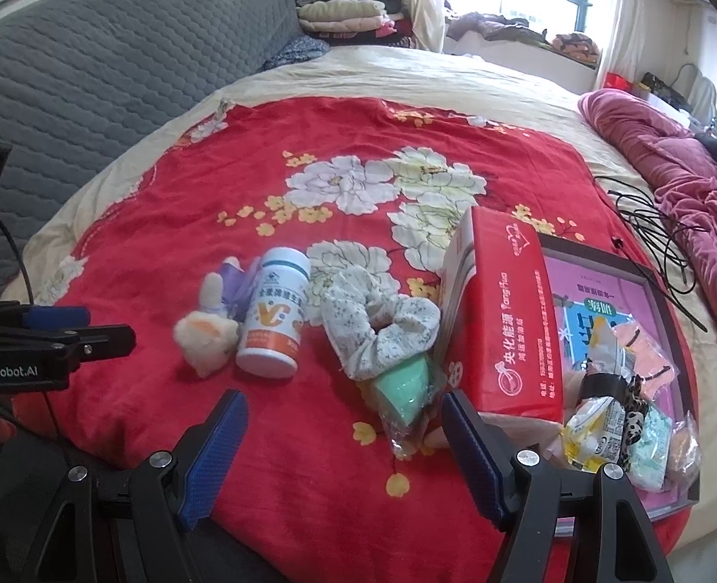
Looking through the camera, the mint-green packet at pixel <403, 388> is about 20.2 cm away.
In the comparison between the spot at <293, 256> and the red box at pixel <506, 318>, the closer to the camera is the red box at pixel <506, 318>.
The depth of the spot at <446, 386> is 18.6 cm.
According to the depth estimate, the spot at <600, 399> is 15.5 cm from the camera.
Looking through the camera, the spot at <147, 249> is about 34.0 cm away.
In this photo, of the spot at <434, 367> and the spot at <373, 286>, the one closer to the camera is the spot at <434, 367>.
